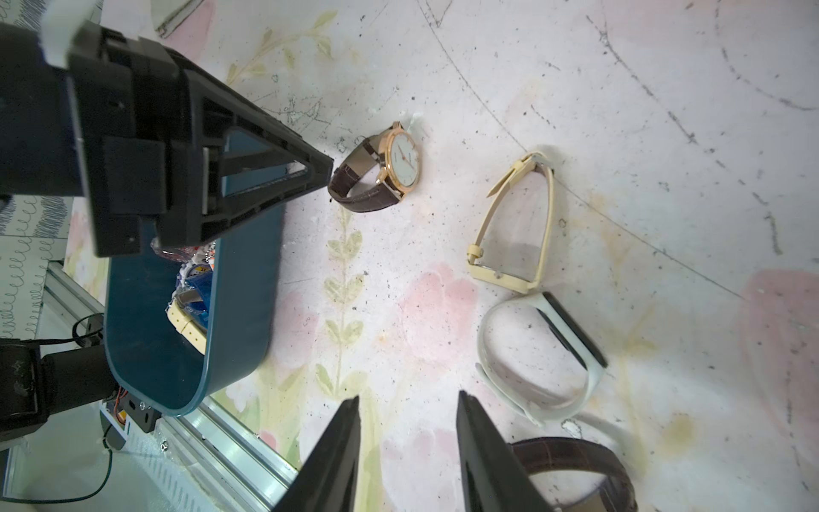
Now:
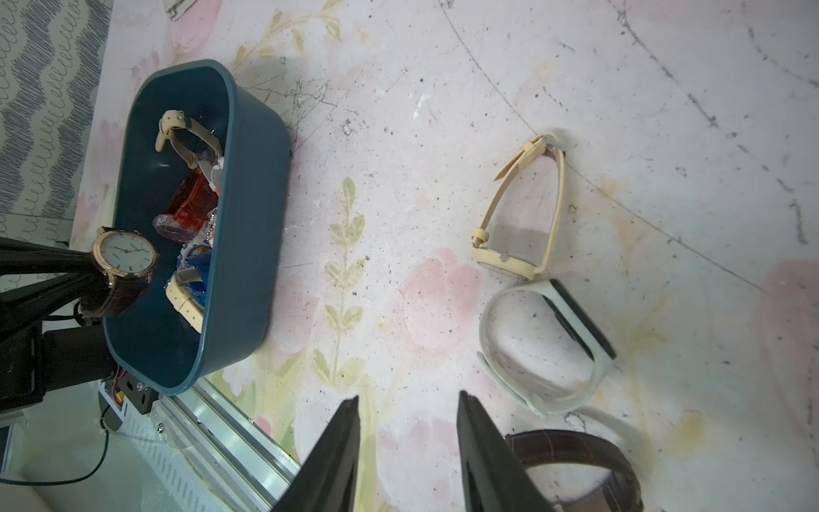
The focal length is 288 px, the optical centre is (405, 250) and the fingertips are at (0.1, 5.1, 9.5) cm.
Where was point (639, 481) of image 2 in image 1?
[633, 483]
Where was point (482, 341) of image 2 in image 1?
[480, 352]
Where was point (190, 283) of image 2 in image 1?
[191, 303]
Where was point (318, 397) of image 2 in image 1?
[322, 410]
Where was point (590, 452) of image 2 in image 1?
[586, 458]
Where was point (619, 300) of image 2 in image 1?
[609, 310]
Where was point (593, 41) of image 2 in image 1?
[578, 61]
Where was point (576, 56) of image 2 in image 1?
[561, 75]
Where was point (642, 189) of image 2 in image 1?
[627, 203]
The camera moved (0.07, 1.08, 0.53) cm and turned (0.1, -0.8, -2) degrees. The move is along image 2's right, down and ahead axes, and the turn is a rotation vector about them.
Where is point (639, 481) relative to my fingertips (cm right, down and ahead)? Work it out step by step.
Same point in image 1: (633, 483)
Lens distortion: small
With the camera's turn undone = (633, 483) rotated by (-0.1, 0.8, 2) degrees = (632, 494)
Shift in y = 494 - 481 = 13 px
Pixels from centre = 494 - 250 = 244 px
Depth = (focal length × move down - pixels from centre × move ahead) / shift = (288 × 1.08 - 244 × 0.53) / 13 = (311.04 - 129.32) / 13 = 181.72 / 13 = 14.0 cm
Right of the camera ≈ 11.5 cm
Down from the camera ≈ 10.5 cm
From the fingertips = (right, down, depth) - fingertips = (11.5, 10.5, 14.0) - (0.1, 5.1, 9.5) = (11.4, 5.4, 4.5) cm
Would the fingertips close on that exact spot? no
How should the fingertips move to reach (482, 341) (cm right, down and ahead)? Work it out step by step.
Same point in image 1: (480, 352)
Lens distortion: small
With the camera's turn undone = (480, 352) rotated by (-0.1, 0.8, 2) degrees = (481, 356)
Shift in y = 356 - 341 = 15 px
Pixels from centre = 356 - 250 = 106 px
Depth = (focal length × move down - pixels from centre × move ahead) / shift = (288 × 1.08 - 106 × 0.53) / 15 = (311.04 - 56.18) / 15 = 254.86 / 15 = 17.0 cm
Right of the camera ≈ 4.6 cm
Down from the camera ≈ 5.0 cm
From the fingertips = (right, down, depth) - fingertips = (4.6, 5.0, 17.0) - (0.1, 5.1, 9.5) = (4.5, -0.1, 7.5) cm
Would the fingertips close on that exact spot? no
